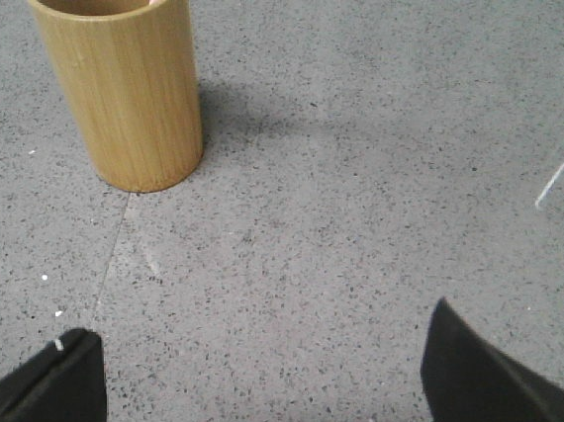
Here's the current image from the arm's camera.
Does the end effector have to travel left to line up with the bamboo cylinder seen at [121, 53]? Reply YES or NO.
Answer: YES.
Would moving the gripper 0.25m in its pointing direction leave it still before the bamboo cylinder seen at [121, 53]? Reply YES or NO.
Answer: NO.
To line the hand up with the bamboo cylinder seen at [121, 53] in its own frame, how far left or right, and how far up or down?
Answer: Left: 0.069m; up: 0.065m.
